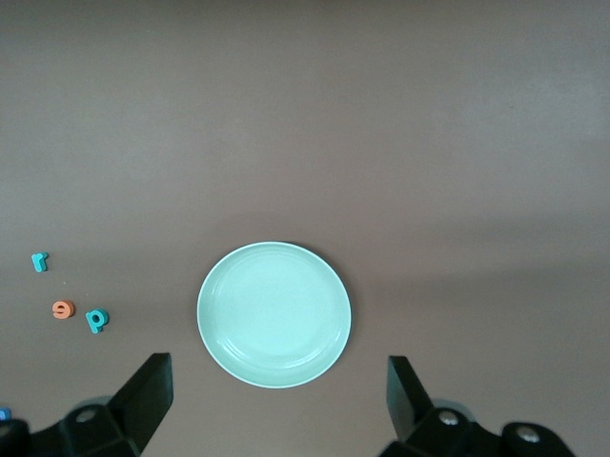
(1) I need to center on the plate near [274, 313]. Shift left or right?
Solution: left
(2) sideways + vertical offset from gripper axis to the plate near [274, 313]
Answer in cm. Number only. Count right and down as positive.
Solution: (-3.1, 8.9)
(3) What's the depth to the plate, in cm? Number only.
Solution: 49.1
